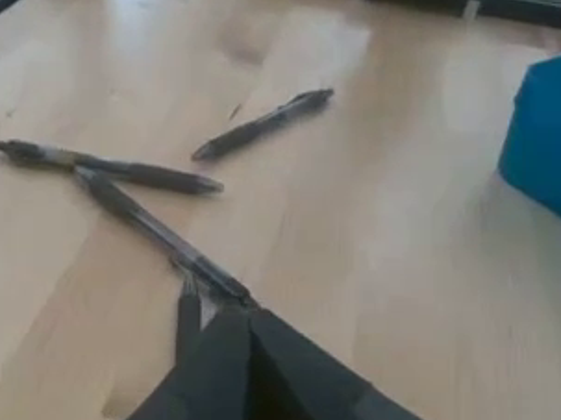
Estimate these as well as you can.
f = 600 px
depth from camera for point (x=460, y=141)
It's roughly 447 millimetres from the lens.
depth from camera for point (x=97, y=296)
It's roughly 273 millimetres from the lens.
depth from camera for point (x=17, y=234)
It's roughly 295 millimetres from the lens.
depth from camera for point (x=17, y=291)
It's roughly 265 millimetres from the lens.
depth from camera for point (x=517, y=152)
It's roughly 400 millimetres from the lens.
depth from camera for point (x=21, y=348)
It's roughly 242 millimetres from the lens.
